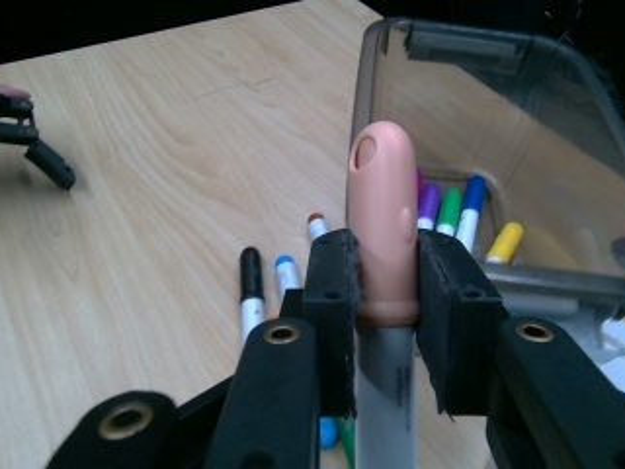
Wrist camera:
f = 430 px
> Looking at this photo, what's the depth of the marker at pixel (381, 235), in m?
about 0.100 metres
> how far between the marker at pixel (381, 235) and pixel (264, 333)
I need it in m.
about 0.041 metres
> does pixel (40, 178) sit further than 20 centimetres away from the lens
yes
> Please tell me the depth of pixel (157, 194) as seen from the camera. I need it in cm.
about 37.1 centimetres
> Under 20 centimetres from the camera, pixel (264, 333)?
yes
